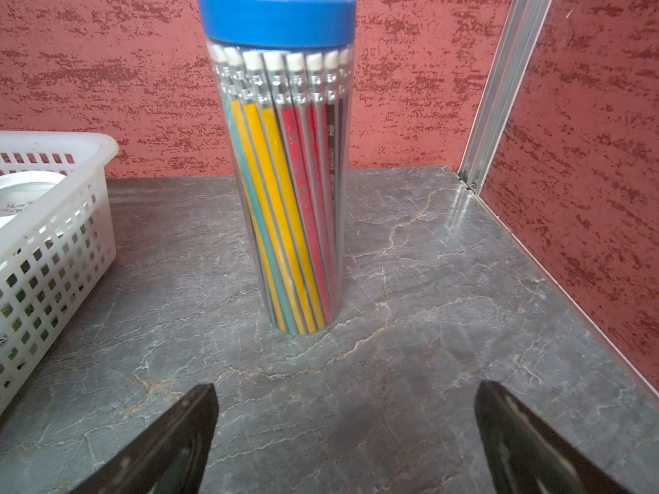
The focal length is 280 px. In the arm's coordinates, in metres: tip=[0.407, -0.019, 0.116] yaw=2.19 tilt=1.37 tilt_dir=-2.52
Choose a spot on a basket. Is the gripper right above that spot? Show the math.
Basket: at (24, 282)
Going straight down, the gripper lands at: (342, 490)
Offset right in the image ≈ -0.199 m
Offset up in the image ≈ 0.074 m
Image right, in the arm's axes = (cos(yaw), sin(yaw)) = (cos(2.19), sin(2.19)) = (-0.580, 0.814)
Image up, in the arm's axes = (-sin(yaw), cos(yaw)) = (-0.814, -0.580)
Move = offset right × image right + offset up × image up = -0.199 × (-0.580, 0.814) + 0.074 × (-0.814, -0.580) = (0.055, -0.205) m
New position = tip + move = (0.407, -0.019) + (0.055, -0.205) = (0.462, -0.224) m
Length of the move = √(0.055² + (-0.205)²) = 0.212 m
Lined up (within 0.02 m)? 0.212 ≥ 0.02, so no
